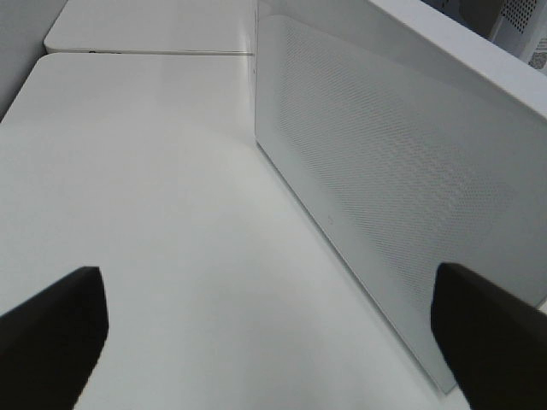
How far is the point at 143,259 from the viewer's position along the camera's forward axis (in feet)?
1.313

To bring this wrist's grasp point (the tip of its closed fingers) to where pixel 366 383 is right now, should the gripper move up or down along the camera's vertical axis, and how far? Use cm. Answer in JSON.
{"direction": "down", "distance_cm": 12.0}

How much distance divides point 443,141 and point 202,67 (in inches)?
18.00

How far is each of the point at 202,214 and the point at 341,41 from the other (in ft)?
0.750

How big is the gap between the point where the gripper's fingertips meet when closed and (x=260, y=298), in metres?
0.262

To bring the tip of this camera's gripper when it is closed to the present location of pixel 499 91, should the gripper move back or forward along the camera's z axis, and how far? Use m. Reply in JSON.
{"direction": "forward", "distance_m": 0.076}

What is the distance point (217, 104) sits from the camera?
0.564 metres

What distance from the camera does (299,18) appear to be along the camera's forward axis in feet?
1.087

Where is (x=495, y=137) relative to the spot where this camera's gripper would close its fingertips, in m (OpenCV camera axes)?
(0.108, -0.055, 0.086)

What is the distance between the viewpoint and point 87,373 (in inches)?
4.29

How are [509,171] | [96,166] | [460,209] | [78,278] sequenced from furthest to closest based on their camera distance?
[96,166], [460,209], [509,171], [78,278]

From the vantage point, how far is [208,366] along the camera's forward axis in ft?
1.095

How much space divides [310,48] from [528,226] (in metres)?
0.202

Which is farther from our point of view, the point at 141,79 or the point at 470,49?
the point at 141,79

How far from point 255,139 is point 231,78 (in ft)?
0.446

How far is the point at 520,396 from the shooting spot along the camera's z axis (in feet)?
0.276

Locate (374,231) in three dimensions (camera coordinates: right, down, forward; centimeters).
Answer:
(8.1, 3.6, 33.3)

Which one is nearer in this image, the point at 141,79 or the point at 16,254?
the point at 16,254

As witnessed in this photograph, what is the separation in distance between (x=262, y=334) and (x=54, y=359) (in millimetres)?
275

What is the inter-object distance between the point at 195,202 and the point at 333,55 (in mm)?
221

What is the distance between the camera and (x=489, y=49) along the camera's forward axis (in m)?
0.219

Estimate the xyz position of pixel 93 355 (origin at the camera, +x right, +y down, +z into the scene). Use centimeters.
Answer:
(-4.7, 4.5, 11.3)

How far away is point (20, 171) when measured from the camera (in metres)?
0.476

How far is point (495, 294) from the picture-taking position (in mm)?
98

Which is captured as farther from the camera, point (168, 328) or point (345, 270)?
point (345, 270)

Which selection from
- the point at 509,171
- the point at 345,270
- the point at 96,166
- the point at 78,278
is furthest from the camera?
the point at 96,166

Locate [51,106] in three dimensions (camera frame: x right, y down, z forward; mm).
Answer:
(-287, -105, 556)
